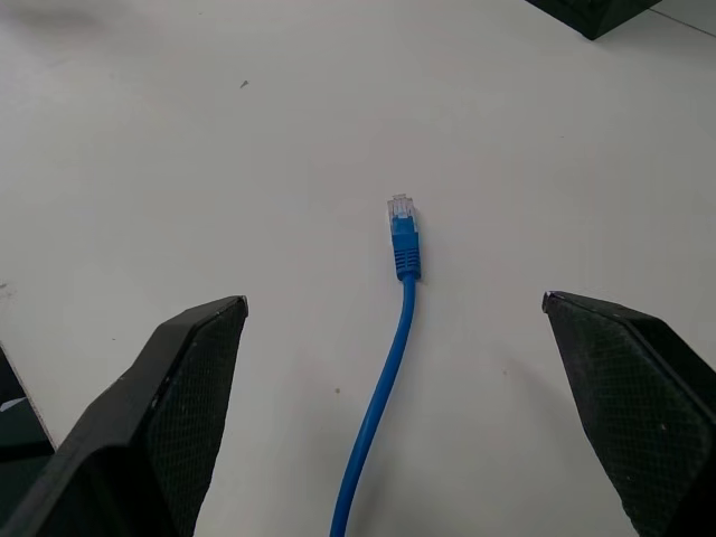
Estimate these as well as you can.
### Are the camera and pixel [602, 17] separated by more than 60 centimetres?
No.

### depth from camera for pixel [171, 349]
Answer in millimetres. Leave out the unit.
70

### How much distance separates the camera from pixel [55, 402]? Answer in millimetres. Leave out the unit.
161

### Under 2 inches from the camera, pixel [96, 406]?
No.

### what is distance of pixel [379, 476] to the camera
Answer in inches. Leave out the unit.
5.2

